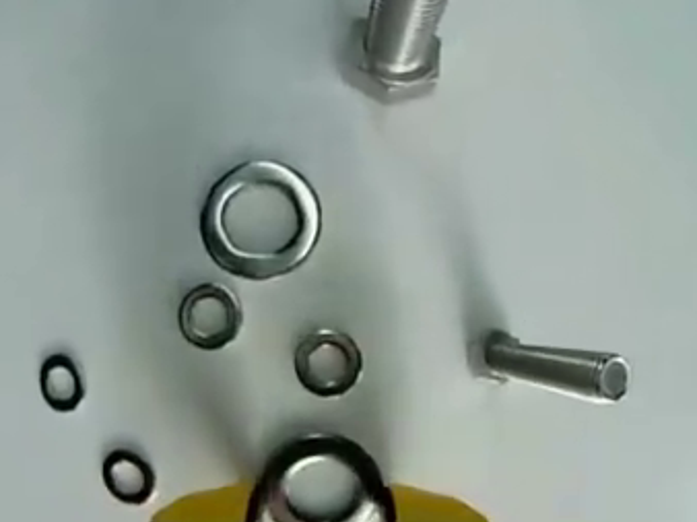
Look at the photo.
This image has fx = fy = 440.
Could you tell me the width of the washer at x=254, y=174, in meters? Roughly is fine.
0.03 meters
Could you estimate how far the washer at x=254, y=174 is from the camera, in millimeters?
128 millimeters
